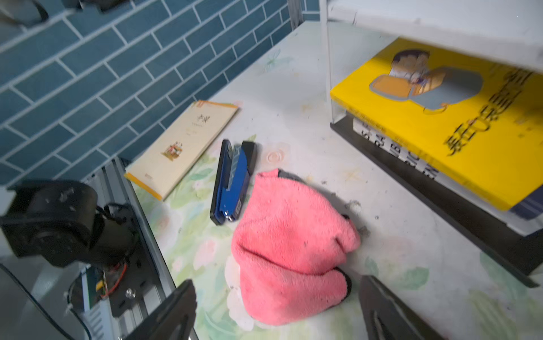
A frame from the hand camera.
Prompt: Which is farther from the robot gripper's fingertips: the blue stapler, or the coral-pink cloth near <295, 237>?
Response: the blue stapler

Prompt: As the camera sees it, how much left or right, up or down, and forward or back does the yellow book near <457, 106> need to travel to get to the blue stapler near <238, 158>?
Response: 0.249 m to the left, 0.038 m down, 0.143 m forward

